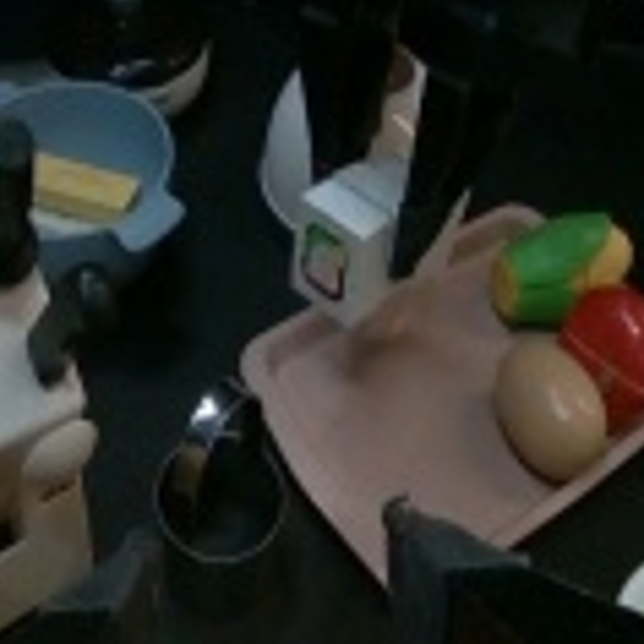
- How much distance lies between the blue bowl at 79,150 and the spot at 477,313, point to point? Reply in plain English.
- approx 27.0 cm
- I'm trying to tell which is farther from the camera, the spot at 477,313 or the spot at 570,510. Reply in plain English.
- The spot at 477,313 is further.
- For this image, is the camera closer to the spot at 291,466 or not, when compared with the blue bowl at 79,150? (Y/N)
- Y
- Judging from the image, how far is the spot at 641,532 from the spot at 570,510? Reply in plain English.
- Best guess: 3.5 cm.
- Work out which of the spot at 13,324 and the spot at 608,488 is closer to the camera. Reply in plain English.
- That's the spot at 13,324.
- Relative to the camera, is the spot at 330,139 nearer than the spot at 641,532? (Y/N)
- Y
